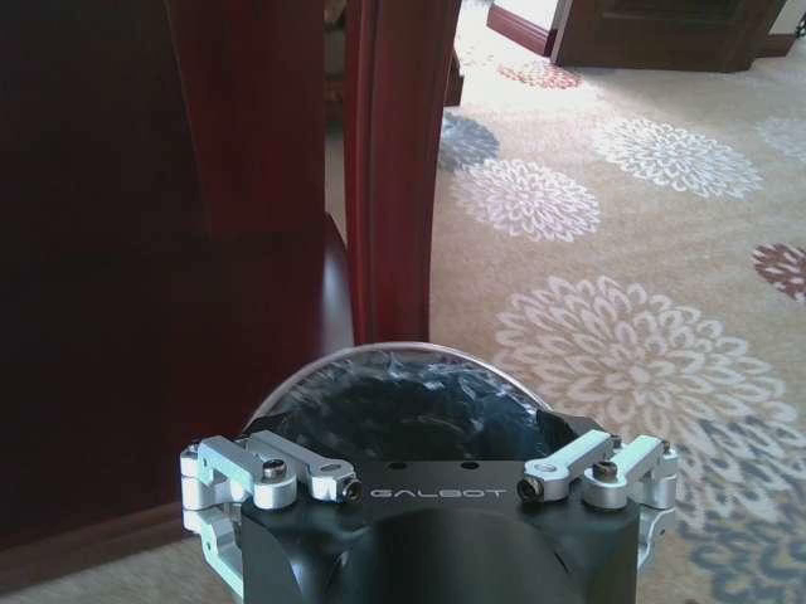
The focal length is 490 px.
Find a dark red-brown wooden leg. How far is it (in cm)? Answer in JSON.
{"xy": [398, 40], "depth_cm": 31.2}
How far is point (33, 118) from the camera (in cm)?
56.5
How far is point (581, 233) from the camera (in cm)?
96.5
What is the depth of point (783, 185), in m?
1.21
